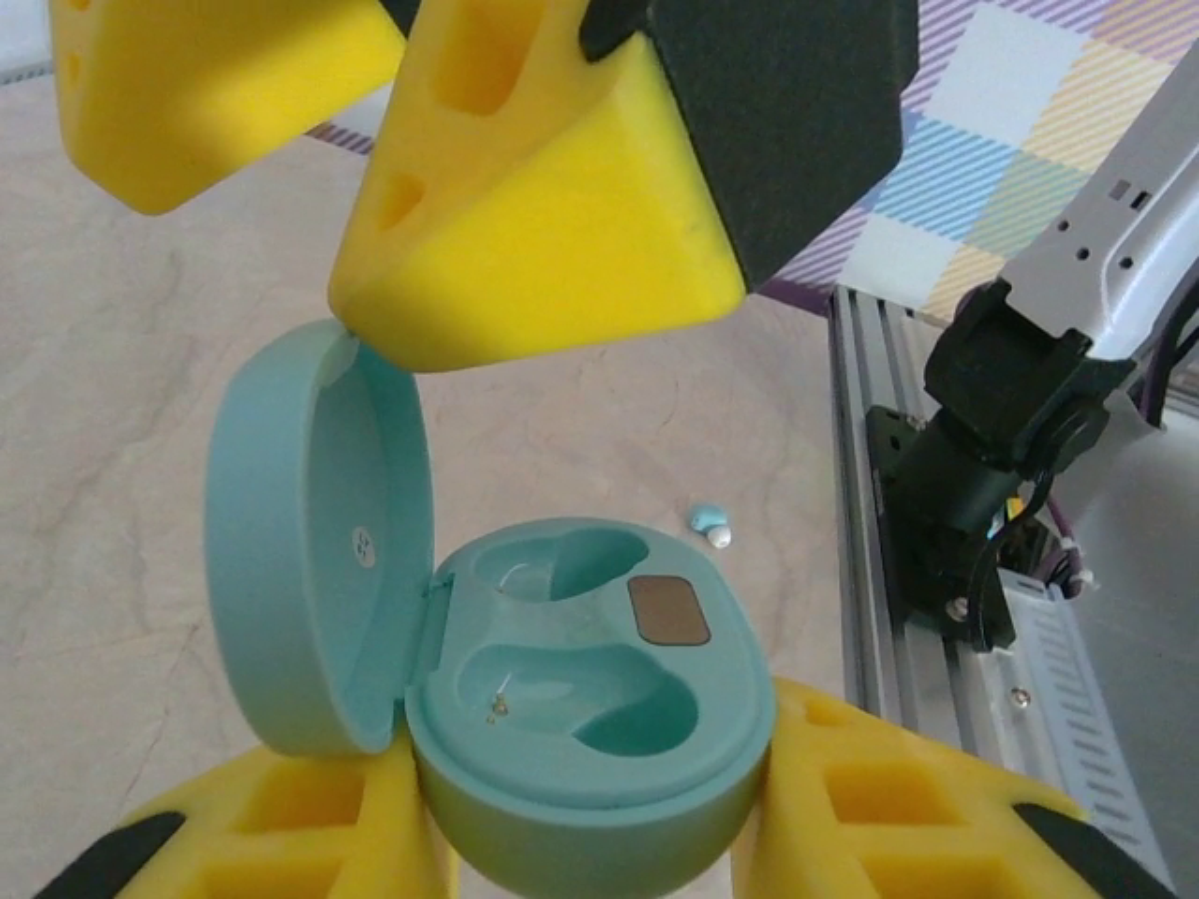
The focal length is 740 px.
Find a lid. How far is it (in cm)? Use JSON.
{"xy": [347, 491], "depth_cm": 7.8}
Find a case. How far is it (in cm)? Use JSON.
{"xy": [572, 673], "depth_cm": 8.0}
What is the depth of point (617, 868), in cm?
6.5
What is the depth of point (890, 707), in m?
0.35
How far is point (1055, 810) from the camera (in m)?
0.06
